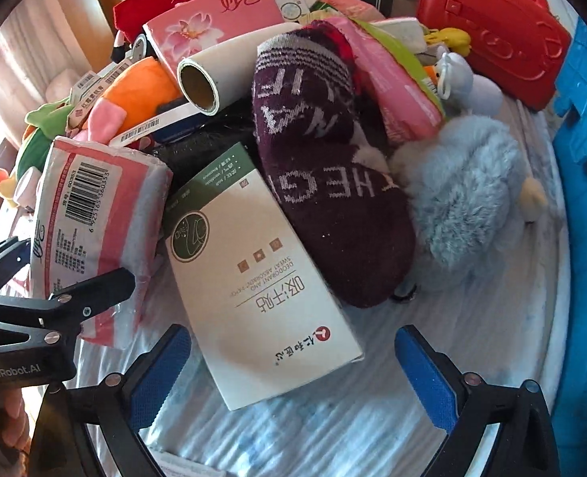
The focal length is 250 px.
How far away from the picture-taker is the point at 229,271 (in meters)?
0.12

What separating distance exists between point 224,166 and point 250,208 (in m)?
0.04

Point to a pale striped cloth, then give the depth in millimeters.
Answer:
[338, 441], 108 millimeters

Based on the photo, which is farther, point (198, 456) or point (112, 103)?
point (112, 103)

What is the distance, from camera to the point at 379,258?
0.344ft

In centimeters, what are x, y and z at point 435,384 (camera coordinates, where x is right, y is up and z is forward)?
(5.0, -5.0, 6.4)

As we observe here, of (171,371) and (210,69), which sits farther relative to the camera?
(210,69)

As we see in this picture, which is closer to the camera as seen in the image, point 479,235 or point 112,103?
point 479,235

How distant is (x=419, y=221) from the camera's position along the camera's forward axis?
107 millimetres

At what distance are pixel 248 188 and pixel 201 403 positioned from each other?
0.13 m

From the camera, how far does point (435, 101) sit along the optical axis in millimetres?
148

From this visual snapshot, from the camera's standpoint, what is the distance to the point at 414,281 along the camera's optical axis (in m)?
0.12

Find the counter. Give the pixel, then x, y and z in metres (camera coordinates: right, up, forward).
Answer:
(378, 421), at (0.051, -0.108, 0.111)

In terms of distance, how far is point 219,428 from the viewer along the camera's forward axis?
0.373ft

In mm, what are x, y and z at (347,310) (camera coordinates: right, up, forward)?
(32, -42, 140)

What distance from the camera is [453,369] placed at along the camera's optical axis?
6.5 cm

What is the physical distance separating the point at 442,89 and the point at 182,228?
0.23 m

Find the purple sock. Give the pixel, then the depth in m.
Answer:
(330,204), 0.106 m

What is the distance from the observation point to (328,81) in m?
0.10

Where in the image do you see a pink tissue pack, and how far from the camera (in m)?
(94, 229), 0.091 m

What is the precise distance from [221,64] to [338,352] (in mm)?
157

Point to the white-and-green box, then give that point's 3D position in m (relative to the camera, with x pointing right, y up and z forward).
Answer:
(258, 277), at (-0.016, -0.018, 0.111)
